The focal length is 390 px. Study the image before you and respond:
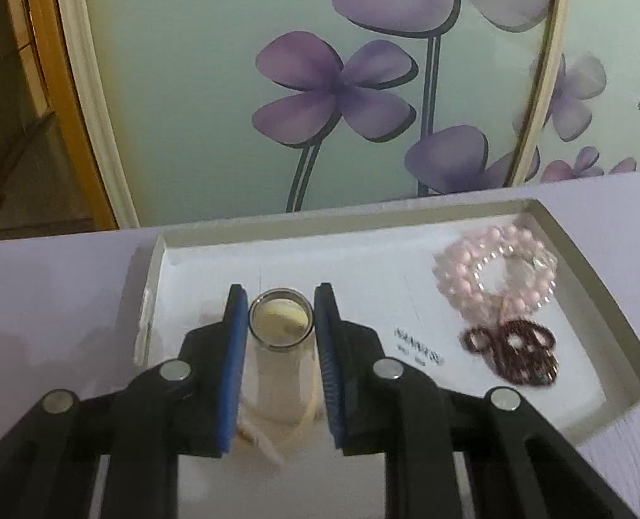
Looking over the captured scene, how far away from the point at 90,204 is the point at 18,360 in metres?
0.471

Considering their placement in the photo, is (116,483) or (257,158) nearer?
(116,483)

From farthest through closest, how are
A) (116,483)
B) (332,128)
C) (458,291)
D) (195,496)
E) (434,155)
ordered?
(434,155)
(332,128)
(458,291)
(195,496)
(116,483)

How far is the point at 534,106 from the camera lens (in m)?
0.659

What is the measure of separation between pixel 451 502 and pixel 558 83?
0.905 meters

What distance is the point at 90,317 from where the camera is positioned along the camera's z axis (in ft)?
0.730

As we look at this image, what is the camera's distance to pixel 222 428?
72 mm

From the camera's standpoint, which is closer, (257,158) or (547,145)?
(257,158)

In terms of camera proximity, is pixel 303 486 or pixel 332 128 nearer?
pixel 303 486

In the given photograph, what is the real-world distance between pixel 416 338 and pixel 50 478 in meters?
0.208

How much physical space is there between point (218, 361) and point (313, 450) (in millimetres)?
119

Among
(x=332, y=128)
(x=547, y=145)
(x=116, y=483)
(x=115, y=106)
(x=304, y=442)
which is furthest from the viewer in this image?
(x=547, y=145)

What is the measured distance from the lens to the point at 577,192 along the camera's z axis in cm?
34.5

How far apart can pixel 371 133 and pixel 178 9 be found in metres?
0.377

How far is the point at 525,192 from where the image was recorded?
0.340 meters

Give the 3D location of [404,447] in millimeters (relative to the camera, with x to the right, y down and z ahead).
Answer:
(16, 34, 63)

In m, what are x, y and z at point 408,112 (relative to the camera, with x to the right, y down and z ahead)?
(0.157, -0.249, 0.625)

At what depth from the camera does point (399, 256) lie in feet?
0.892

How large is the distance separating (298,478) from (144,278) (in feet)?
0.547

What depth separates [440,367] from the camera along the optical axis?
0.702 ft

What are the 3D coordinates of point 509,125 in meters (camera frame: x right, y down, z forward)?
(0.392, -0.256, 0.691)

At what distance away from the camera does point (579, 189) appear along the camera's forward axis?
350 millimetres

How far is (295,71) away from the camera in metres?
0.531
